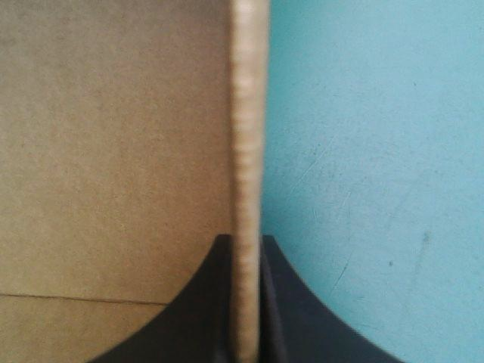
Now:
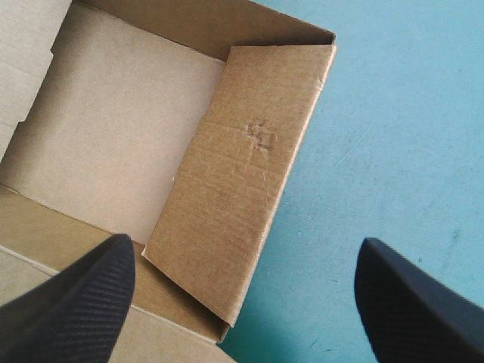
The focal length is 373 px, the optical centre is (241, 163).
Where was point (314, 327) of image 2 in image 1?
hidden
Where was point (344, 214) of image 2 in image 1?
[312, 220]
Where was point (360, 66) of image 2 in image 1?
[321, 89]
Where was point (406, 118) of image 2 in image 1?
[366, 130]
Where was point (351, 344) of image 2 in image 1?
hidden
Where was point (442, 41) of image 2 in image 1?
[395, 61]
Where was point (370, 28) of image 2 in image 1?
[329, 57]
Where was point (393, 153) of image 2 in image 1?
[356, 161]
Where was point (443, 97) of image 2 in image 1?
[401, 108]
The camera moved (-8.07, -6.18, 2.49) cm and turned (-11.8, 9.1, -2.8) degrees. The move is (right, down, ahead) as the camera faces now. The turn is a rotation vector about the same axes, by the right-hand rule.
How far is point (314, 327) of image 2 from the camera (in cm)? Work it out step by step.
In image 1: hidden, so can't triangulate
Estimated depth ≈ 31.5 cm
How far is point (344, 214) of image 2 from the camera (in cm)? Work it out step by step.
In image 1: (312, 220)
Lens distortion: small
Without the rotation = (312, 220) rotated by (11.8, -9.1, 2.8) degrees = (250, 144)
Disparity in x = 250 − 344 = -94 px
Pixels from centre = 250 − 241 = 9 px
Depth = (focal length × move right − pixels from centre × move ahead) / disparity = (373 × (-8.07) − 9 × 2.49) / (-94) = (-3010.11 − 22.41) / (-94) = -3032.52 / (-94) = 32.3 cm
